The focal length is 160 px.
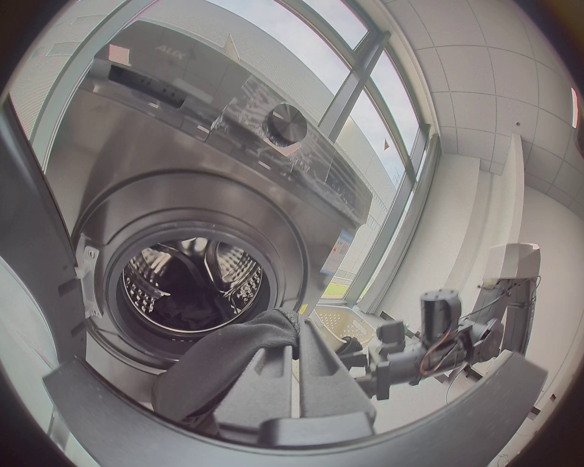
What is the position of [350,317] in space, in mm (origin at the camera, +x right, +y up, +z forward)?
(362, -518, 870)

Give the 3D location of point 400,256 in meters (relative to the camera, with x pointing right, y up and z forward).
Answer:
(1.418, -0.304, 1.805)

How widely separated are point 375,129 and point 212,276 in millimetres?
1727

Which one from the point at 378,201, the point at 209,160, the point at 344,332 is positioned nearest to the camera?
the point at 209,160

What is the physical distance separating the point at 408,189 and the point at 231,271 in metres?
2.265

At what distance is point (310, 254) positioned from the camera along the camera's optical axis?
0.318m

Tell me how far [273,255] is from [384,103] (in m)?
1.745

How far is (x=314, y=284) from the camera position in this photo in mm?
362

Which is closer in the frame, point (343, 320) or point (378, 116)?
point (343, 320)

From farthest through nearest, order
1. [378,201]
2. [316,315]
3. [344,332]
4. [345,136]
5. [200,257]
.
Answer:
1. [378,201]
2. [345,136]
3. [344,332]
4. [316,315]
5. [200,257]

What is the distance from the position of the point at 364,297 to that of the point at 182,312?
2.136 m

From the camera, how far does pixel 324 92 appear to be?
2.956ft

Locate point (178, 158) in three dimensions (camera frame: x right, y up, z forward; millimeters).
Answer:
(-131, 87, 148)

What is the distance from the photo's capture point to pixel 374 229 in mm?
1821

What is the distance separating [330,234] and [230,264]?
41.7 cm

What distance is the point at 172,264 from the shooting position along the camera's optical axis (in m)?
0.443

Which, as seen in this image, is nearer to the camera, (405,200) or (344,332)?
(344,332)

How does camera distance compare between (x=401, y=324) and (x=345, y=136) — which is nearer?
(x=401, y=324)

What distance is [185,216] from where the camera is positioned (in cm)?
18.3

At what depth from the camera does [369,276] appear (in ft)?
6.124

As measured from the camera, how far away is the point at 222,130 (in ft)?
0.521

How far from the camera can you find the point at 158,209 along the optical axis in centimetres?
16.1

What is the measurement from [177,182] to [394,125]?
1963 mm
